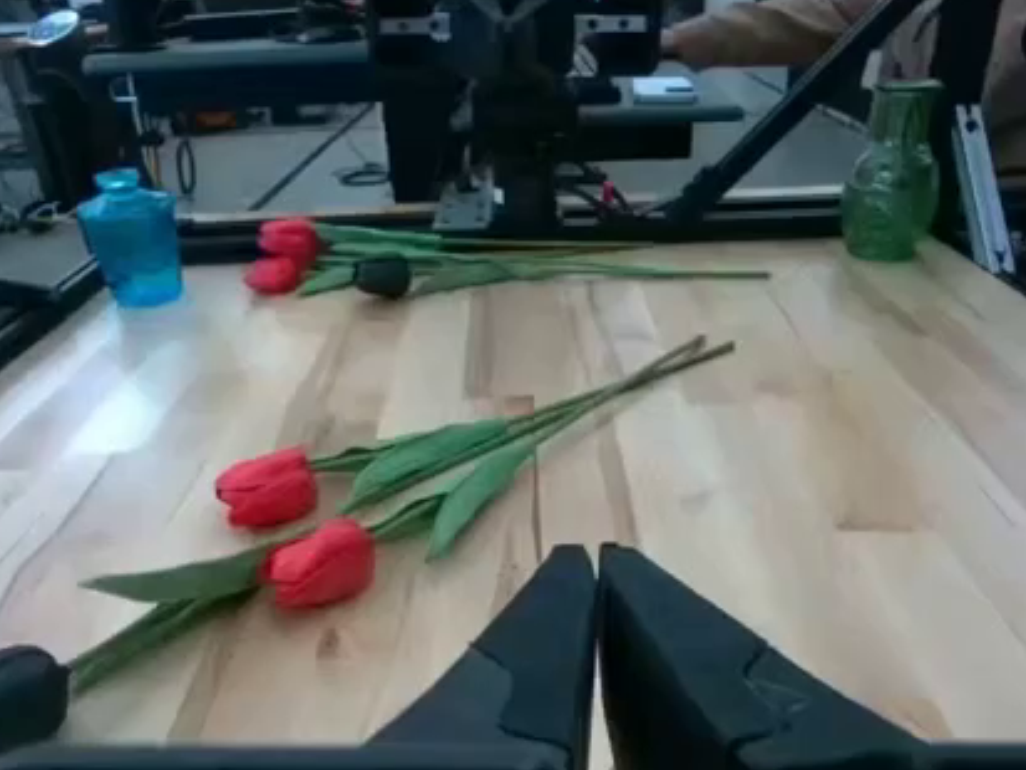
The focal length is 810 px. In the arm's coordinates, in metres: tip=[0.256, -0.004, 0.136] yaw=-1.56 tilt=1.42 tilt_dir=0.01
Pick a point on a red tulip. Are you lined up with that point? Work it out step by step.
Red tulip: at (319, 570)
Spot straight below the gripper: below the image
Gap right in the image ≈ -0.095 m
Gap up in the image ≈ 0.166 m
Image right, in the arm's axes = (cos(yaw), sin(yaw)) = (cos(-1.56), sin(-1.56)) = (0.011, -1.000)
Image up, in the arm's axes = (-sin(yaw), cos(yaw)) = (1.000, 0.011)
Move = gap right · image right + gap up · image up = -0.095 · (0.011, -1.000) + 0.166 · (1.000, 0.011) = (0.165, 0.097) m
Target = tip + move = (0.256, -0.004) + (0.165, 0.097) = (0.421, 0.093) m
Length of the move = √(0.165² + 0.097²) = 0.191 m
Lined up (within 0.02 m)? 0.191 ≥ 0.02, so no
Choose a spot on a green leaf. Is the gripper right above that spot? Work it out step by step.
Green leaf: at (483, 483)
Spot straight below the gripper: below the image
Gap right in the image ≈ -0.034 m
Gap up in the image ≈ 0.249 m
Image right, in the arm's axes = (cos(yaw), sin(yaw)) = (cos(-1.56), sin(-1.56)) = (0.011, -1.000)
Image up, in the arm's axes = (-sin(yaw), cos(yaw)) = (1.000, 0.011)
Move = gap right · image right + gap up · image up = -0.034 · (0.011, -1.000) + 0.249 · (1.000, 0.011) = (0.249, 0.037) m
Target = tip + move = (0.256, -0.004) + (0.249, 0.037) = (0.505, 0.033) m
Length of the move = √(0.249² + 0.037²) = 0.252 m
Lined up (within 0.02 m)? 0.252 ≥ 0.02, so no
